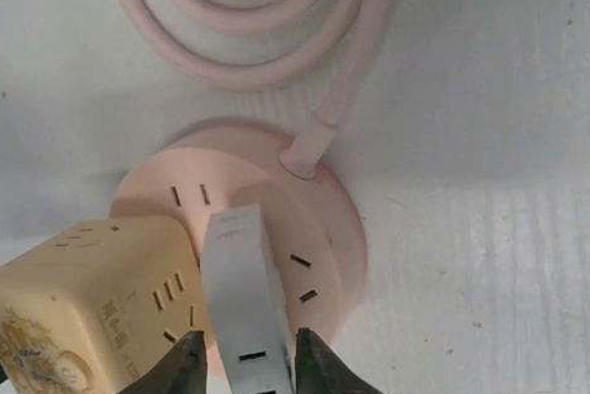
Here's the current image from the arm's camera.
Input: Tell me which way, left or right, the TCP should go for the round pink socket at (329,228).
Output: Right, no doubt.
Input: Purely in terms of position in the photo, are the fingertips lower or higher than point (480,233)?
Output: In the photo, the fingertips appear lower than point (480,233).
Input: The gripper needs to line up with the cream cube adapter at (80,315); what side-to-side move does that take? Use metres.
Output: 0.050 m left.
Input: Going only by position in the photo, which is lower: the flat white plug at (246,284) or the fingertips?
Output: The fingertips are lower in the photo.
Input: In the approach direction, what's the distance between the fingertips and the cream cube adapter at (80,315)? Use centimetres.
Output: About 0.6 cm.
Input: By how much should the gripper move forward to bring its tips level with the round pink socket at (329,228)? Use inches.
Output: Around 1.8 in to go.
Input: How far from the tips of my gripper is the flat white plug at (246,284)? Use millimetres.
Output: roughly 15 mm
